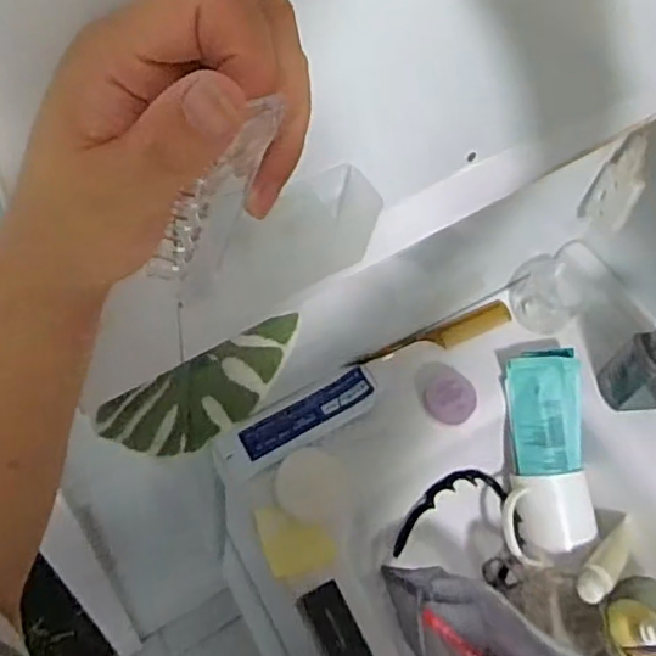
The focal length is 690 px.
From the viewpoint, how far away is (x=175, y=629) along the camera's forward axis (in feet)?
4.702

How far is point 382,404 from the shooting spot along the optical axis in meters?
0.763

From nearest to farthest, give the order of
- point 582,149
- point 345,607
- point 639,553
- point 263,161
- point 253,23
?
point 253,23
point 263,161
point 582,149
point 345,607
point 639,553

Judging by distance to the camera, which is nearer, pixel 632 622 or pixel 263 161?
pixel 263 161

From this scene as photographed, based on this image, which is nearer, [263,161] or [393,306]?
[263,161]

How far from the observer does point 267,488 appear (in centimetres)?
70.3

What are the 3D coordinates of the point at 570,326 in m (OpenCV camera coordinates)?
(0.283, -0.007, 0.849)

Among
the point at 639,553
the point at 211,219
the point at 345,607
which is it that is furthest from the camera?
the point at 639,553

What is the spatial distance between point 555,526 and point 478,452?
0.351 ft

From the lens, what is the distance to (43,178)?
0.589ft

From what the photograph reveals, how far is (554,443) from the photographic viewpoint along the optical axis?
0.793 meters

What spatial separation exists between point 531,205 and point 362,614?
48.2cm

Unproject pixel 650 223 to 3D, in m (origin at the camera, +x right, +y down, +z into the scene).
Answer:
(0.359, -0.121, 0.796)

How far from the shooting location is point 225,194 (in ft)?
1.013

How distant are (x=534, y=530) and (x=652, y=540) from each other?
12.3cm

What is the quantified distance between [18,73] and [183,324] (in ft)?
0.622

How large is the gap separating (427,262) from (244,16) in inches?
27.26

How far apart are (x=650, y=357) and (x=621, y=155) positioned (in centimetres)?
20.5

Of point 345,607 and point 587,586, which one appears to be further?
point 587,586

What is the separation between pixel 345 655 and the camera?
635mm

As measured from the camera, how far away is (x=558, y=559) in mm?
793

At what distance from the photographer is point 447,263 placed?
0.832m

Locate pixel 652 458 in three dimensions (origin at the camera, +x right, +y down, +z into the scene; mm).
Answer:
(348, 134, 810)
